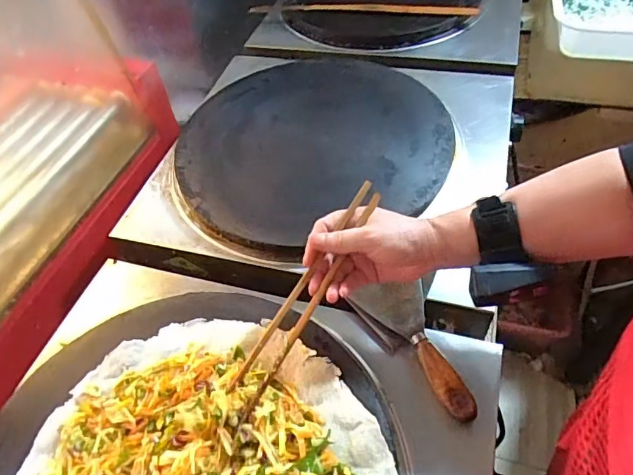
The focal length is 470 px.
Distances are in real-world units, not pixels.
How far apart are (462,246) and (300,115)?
371mm

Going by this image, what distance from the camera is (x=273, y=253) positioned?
0.57 m

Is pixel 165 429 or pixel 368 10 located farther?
pixel 368 10

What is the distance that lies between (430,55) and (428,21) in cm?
7.8

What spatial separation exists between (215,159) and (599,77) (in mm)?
732

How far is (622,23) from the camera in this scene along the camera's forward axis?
893 millimetres

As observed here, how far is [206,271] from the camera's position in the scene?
62.3cm

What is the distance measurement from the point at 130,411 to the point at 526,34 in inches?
41.95

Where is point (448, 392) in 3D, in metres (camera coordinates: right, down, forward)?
(0.127, 0.149, 0.454)

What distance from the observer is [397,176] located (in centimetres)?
61.5

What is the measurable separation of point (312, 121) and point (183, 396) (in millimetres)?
424

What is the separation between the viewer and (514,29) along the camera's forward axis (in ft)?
2.78

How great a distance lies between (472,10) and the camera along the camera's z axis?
33.89 inches

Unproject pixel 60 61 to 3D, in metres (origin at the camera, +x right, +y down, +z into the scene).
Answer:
(-0.375, -0.258, 0.693)

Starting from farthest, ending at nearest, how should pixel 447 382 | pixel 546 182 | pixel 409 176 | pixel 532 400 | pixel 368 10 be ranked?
pixel 532 400 → pixel 368 10 → pixel 409 176 → pixel 447 382 → pixel 546 182

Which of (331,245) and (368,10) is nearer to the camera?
(331,245)

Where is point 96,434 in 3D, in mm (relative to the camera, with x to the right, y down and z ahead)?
(-201, 180, 434)

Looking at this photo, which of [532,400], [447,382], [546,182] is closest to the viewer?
[546,182]

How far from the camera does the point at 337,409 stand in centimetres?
44.1

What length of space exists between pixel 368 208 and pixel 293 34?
56.5cm

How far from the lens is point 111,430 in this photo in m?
0.43

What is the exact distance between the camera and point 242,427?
414 mm

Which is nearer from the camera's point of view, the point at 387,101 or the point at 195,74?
the point at 387,101
